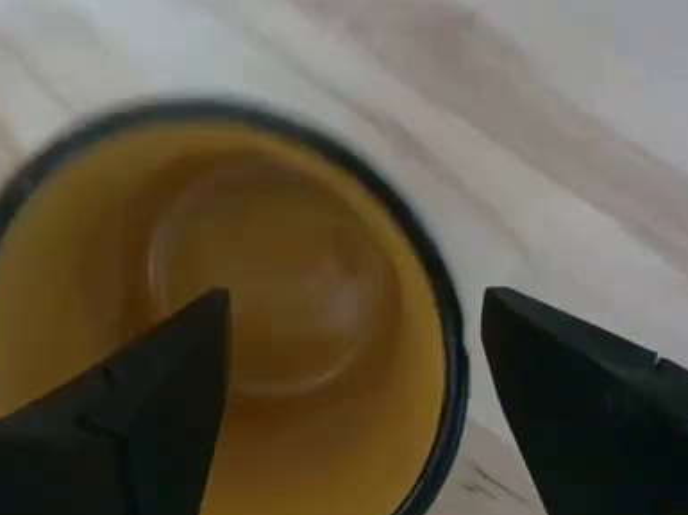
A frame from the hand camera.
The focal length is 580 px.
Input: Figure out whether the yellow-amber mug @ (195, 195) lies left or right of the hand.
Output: Looks like left.
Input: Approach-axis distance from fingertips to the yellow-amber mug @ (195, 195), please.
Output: 10.0 cm or so.
